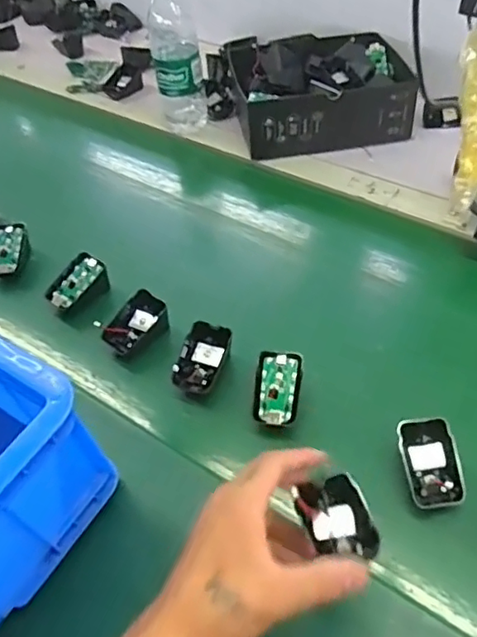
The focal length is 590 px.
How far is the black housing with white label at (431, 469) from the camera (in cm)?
48.7
